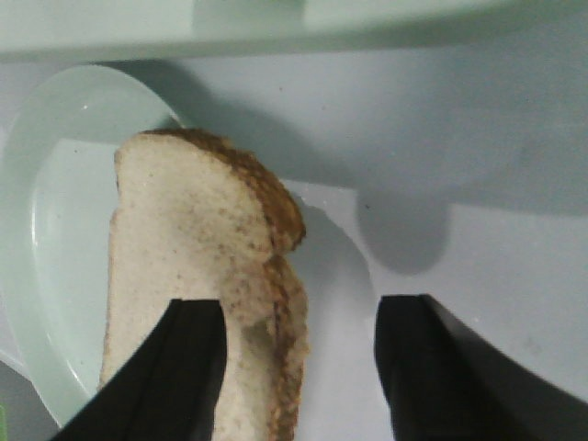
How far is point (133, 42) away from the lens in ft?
0.37

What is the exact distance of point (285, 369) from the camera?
0.12 m

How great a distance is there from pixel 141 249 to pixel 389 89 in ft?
0.33

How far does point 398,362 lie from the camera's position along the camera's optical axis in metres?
0.09

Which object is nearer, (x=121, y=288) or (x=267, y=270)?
(x=267, y=270)

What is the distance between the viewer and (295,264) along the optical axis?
16.1 centimetres

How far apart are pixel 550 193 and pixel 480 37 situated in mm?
45

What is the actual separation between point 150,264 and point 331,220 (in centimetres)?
6.5

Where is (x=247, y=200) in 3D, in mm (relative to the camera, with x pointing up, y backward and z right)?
(3, -123, -12)

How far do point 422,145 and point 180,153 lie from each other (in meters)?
0.07

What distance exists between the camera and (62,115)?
0.21 meters

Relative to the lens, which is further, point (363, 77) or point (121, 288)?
point (121, 288)

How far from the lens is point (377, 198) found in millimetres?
143

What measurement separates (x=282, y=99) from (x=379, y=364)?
0.09 m

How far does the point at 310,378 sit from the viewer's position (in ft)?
0.53

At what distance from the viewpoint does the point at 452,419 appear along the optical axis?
0.07 meters

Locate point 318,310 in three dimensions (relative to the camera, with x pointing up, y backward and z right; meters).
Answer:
(-0.035, -0.158, 0.009)

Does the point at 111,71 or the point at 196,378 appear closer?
the point at 196,378

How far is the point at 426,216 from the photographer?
135mm

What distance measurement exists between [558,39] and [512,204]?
0.04 metres

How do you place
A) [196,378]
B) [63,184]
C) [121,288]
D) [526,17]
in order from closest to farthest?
[196,378] < [526,17] < [121,288] < [63,184]

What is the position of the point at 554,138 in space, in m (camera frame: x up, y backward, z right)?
(0.018, -0.115, 0.066)

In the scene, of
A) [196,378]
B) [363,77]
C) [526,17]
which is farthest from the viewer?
[363,77]
